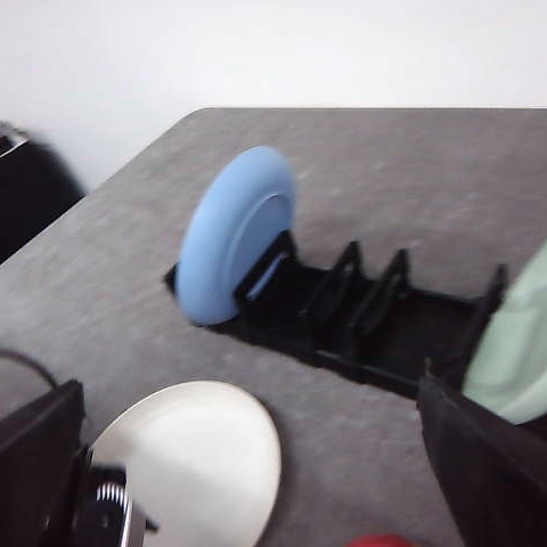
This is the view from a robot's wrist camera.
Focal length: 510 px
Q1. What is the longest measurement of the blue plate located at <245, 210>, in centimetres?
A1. 18.3 cm

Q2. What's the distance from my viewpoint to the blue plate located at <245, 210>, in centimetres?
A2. 47.5 cm

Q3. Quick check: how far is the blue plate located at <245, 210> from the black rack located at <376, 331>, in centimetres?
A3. 17.2 cm

